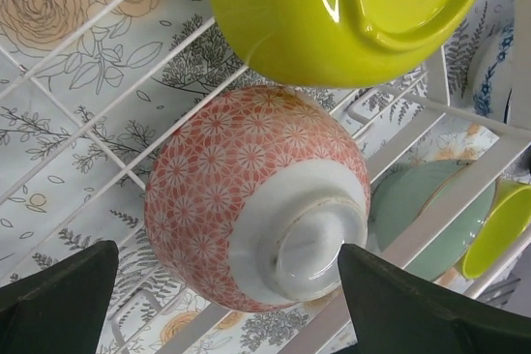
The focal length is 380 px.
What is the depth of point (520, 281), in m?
0.717
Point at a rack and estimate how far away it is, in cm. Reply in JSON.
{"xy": [518, 134], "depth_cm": 19.9}
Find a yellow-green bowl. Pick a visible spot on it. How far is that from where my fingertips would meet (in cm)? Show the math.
Where the fingertips would meet: at (226, 249), depth ≈ 14.9 cm
Yellow-green bowl: at (322, 26), depth ≈ 12.5 cm
Ahead = object depth − fingertip depth = 12.5 − 14.9 = -2.4 cm
Right of the fingertips ≈ 3.2 cm
Down from the fingertips ≈ -7.7 cm
Total distance = √(ahead² + right² + down²) = √((-2.4)² + 3.2² + (-7.7)²) = 8.7 cm
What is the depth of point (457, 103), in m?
0.339
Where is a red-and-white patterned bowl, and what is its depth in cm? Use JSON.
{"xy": [258, 191], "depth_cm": 14.4}
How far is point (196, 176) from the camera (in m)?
0.149
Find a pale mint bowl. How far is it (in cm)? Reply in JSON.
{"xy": [404, 194], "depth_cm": 29.7}
